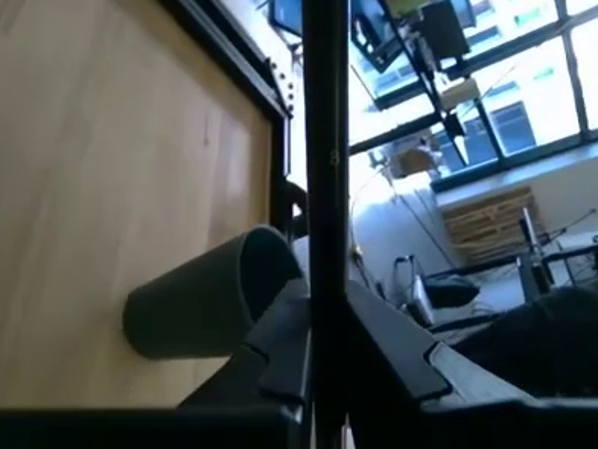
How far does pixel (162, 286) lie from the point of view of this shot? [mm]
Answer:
The camera is 317 millimeters from pixel (162, 286).
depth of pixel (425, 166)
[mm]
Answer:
The camera is 4604 millimeters from pixel (425, 166).
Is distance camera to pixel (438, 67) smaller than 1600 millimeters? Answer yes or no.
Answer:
No.
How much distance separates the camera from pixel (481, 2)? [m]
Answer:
Somewhere near 3.671 meters.
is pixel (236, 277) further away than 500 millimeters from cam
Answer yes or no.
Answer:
No.
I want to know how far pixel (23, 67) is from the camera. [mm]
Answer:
Roughly 315 millimeters.
